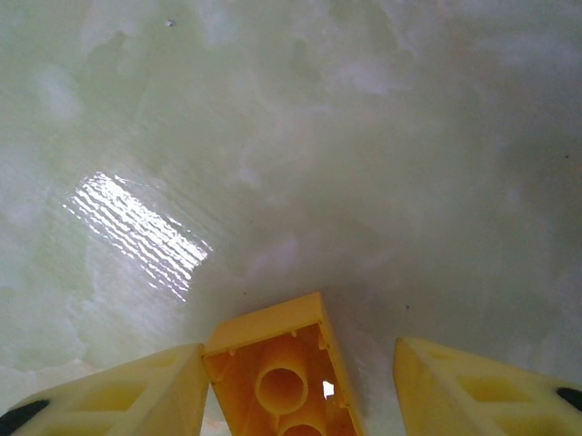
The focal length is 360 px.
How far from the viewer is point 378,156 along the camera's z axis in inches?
3.98

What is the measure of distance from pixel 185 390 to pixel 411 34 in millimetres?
106

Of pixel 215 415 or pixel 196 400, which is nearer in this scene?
pixel 196 400

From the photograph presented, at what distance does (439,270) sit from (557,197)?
39 millimetres

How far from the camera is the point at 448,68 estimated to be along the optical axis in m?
0.097

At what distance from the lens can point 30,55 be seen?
0.103 meters

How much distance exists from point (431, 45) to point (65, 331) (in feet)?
0.460

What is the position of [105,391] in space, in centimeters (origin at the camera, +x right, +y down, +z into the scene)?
(-3.8, 3.5, 7.0)

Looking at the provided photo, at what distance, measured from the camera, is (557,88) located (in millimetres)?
97

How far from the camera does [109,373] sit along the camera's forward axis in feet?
0.240

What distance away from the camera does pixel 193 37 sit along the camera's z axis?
100mm

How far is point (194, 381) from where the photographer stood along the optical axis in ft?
0.265

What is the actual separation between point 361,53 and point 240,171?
48mm

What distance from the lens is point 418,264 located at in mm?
104

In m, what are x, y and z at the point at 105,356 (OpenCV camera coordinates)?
(-0.060, 0.044, 0.112)

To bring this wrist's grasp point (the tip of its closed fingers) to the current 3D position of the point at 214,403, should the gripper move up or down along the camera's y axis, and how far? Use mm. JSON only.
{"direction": "down", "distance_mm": 23}

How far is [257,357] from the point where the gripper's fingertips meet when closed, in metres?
0.014

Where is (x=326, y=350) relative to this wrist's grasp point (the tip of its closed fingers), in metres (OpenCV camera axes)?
(0.008, 0.000, 0.006)

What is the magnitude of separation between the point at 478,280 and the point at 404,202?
0.106 feet

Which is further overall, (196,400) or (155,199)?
(155,199)

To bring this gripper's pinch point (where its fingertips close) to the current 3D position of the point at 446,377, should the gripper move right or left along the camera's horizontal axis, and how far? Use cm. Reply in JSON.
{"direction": "right", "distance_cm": 2.8}

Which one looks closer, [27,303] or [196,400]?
[196,400]

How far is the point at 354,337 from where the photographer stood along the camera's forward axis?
0.353ft

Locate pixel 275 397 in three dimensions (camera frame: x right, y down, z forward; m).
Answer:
(-0.005, 0.047, 0.092)

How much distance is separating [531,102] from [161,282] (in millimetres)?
119
